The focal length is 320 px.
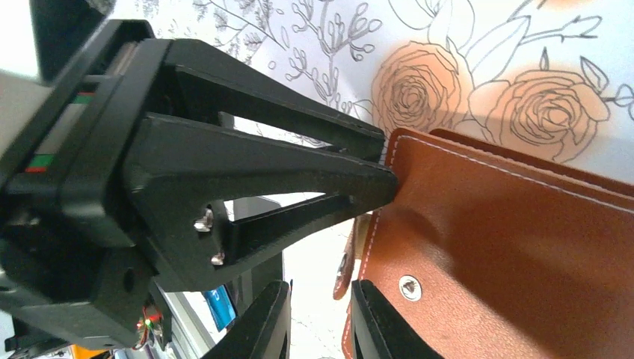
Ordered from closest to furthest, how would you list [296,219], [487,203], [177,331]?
[487,203] → [296,219] → [177,331]

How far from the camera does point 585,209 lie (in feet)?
0.245

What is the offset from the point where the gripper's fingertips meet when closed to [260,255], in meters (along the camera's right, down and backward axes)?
(-0.022, -0.008, -0.019)

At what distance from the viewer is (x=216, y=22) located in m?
0.209

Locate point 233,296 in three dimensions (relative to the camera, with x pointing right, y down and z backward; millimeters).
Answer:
(-67, 90, -253)

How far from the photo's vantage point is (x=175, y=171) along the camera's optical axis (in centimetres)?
7.4

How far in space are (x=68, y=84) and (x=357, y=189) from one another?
3.46 inches

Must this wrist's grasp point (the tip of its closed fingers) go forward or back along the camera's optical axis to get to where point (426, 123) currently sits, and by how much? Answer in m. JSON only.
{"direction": "forward", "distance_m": 0.019}

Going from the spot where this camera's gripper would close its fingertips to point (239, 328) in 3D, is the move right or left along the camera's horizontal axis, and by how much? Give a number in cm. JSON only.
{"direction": "left", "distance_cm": 1.8}

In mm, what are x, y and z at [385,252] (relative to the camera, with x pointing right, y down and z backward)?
(25, 26, -119)

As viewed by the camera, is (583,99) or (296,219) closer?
(583,99)

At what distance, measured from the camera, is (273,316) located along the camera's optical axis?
70 millimetres

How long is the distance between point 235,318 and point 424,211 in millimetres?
206

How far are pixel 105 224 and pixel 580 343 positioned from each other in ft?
0.383

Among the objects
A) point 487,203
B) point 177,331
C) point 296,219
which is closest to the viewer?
point 487,203

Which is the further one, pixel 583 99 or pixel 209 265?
pixel 209 265

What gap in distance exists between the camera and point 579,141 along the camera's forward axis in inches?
3.31

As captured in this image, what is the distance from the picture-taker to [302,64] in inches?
6.14

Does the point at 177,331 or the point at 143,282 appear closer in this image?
the point at 143,282

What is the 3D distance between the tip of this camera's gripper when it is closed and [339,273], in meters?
0.048

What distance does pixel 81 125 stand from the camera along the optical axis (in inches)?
3.02

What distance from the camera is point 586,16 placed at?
0.079 metres

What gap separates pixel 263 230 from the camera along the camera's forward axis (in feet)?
0.380

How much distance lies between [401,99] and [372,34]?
29 mm

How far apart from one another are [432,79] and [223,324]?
10.13 inches

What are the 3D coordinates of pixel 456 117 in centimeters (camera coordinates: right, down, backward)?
(4.6, -2.2, -10.7)

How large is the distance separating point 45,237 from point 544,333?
0.123 m
